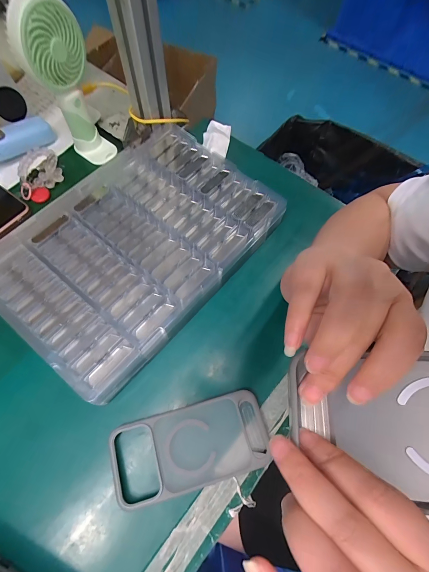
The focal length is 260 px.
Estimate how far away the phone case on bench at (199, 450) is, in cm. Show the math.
Edge pixels: (112, 472), (266, 426)
Actual size ≈ 17.5 cm
Apparent size = √((266 − 112)² + (472 − 426)²) = 161 px
Distance from the camera = focal length × actual size / apparent size = 260 × 17.5 / 161 = 28.3 cm
